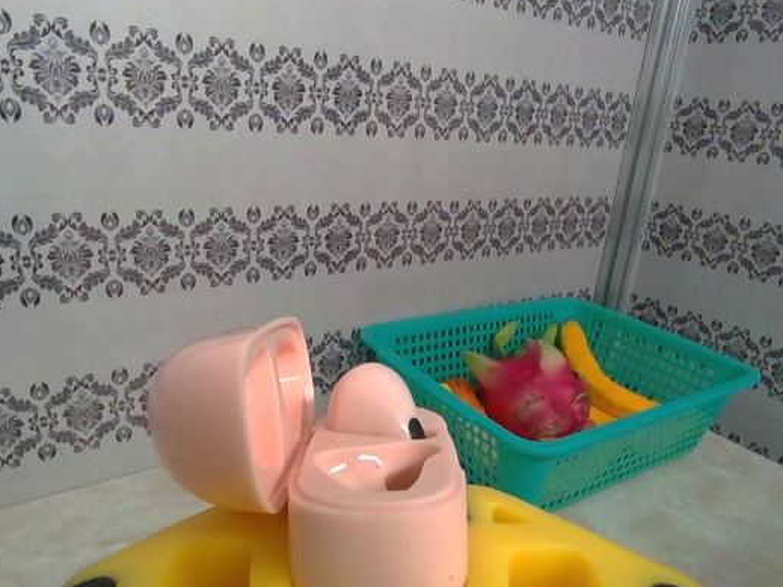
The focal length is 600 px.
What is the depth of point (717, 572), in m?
0.474
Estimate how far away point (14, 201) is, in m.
0.418
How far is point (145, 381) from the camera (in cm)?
51.4
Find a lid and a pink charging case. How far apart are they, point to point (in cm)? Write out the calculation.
Lid: pixel (231, 399), depth ≈ 6.4 cm
Pink charging case: pixel (368, 479), depth ≈ 7.2 cm
Gap across the image ≈ 1.8 cm
Depth gap = 7.2 − 6.4 = 0.8 cm
Straight-line distance = √(gap across the image² + depth gap²) = √(1.8² + 0.8²) = 2.0 cm
